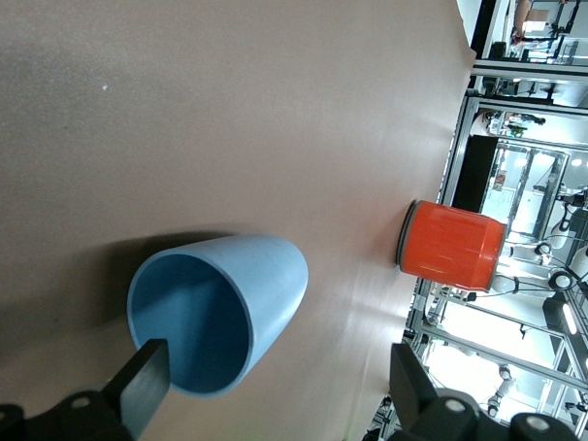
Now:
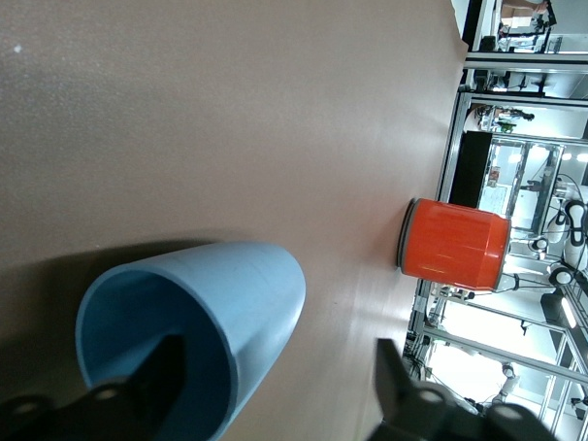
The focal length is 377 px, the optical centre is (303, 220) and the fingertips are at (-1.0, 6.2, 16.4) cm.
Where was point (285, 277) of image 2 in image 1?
[292, 266]
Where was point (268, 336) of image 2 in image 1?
[276, 311]
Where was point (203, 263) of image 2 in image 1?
[229, 251]
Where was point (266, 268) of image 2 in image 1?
[277, 257]
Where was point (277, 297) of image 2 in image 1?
[285, 281]
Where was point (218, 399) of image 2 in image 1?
[234, 358]
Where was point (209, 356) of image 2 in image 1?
[228, 327]
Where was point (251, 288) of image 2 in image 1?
[266, 273]
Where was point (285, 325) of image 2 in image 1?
[290, 305]
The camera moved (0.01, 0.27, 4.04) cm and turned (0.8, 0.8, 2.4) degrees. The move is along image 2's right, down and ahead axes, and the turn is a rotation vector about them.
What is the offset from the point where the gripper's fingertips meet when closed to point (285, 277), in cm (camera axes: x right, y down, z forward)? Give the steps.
Same point in image 1: (292, 266)
Lens distortion: small
Without the rotation = (292, 266) rotated by (-0.8, -0.8, -2.4) degrees = (289, 272)
Parallax in y = 272 − 277 = -5 px, too small to triangulate
Depth by eye ≈ 19.3 cm
Right of the camera = (x − centre x) × depth ÷ focal length = (285 − 303) × 19.3 ÷ 377 = -0.9 cm
Down from the camera = (y − centre y) × depth ÷ focal length = (277 − 220) × 19.3 ÷ 377 = 2.9 cm
Offset = (right, down, depth) − fingertips = (-0.9, 2.9, 19.3) − (-1.0, 6.2, 16.4) = (0.1, -3.3, 2.9) cm
Is that point where the fingertips would close? no
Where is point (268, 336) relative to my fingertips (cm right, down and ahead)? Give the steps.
Same point in image 1: (276, 311)
Lens distortion: small
Without the rotation = (276, 311) rotated by (-0.8, -0.8, -2.4) degrees = (275, 318)
Parallax in y = 318 − 336 = -18 px
Pixels from centre = 318 − 220 = 98 px
Depth = (focal length × move down − pixels from centre × move ahead) ÷ parallax = (377 × 0.27 − 98 × 4.04) ÷ (-18) = (101.79 − 395.92) ÷ (-18) = -294.13 ÷ (-18) = 16.3 cm
Right of the camera = (x − centre x) × depth ÷ focal length = (268 − 303) × 16.3 ÷ 377 = -1.5 cm
Down from the camera = (y − centre y) × depth ÷ focal length = (336 − 220) × 16.3 ÷ 377 = 5.0 cm
Offset = (right, down, depth) − fingertips = (-1.5, 5.0, 16.3) − (-1.0, 6.2, 16.4) = (-0.5, -1.2, -0.1) cm
Is that point where the fingertips would close? maybe
